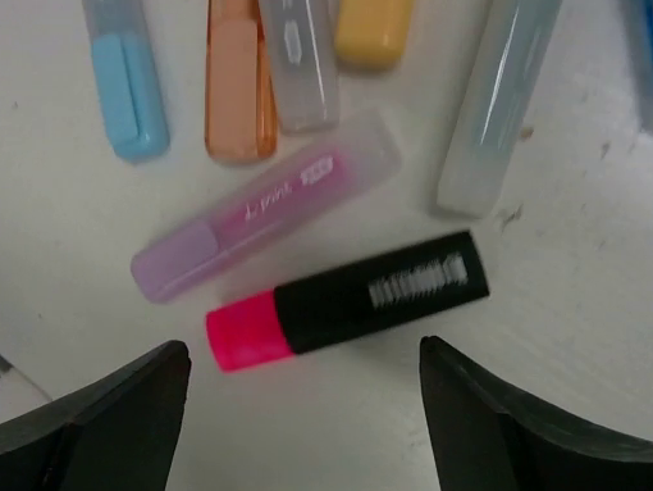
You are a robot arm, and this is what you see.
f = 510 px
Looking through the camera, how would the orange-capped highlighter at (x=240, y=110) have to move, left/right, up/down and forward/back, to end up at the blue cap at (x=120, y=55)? 4.7 cm to the left, 2.5 cm up, 1.0 cm forward
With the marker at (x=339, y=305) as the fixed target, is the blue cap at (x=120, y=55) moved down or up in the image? down
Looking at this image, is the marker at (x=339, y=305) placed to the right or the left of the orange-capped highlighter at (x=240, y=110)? right
